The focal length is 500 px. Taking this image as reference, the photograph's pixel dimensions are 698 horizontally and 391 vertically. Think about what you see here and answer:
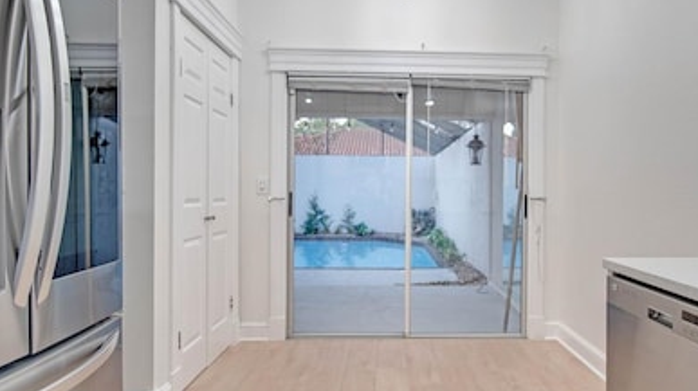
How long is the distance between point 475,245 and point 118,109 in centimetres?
309

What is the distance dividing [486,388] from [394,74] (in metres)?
2.34

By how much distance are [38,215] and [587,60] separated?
3.27 meters

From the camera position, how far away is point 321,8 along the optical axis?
12.8 ft

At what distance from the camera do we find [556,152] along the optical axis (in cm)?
375

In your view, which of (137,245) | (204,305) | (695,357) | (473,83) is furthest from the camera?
(473,83)

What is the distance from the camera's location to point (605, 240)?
289 centimetres

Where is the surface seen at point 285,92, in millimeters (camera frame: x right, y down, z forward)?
(-459, -790, 3941)

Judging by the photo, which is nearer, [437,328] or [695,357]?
[695,357]

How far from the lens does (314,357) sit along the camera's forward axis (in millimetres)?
3483

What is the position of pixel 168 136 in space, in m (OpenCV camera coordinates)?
(-0.89, -0.30, 2.69)

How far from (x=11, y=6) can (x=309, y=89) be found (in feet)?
10.2

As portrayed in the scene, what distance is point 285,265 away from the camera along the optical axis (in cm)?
398

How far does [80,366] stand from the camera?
45.0 inches

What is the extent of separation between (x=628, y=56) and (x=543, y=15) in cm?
131

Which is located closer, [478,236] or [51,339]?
[51,339]

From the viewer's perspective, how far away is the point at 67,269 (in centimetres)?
114

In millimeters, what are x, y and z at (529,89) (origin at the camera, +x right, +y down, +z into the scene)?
(1432, -841, 3801)

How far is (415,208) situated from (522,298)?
1.10 metres

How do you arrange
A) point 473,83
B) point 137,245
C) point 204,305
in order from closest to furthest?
point 137,245
point 204,305
point 473,83

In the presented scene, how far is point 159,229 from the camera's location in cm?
259

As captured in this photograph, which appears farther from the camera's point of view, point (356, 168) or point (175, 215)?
point (356, 168)

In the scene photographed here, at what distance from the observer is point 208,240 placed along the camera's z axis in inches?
130
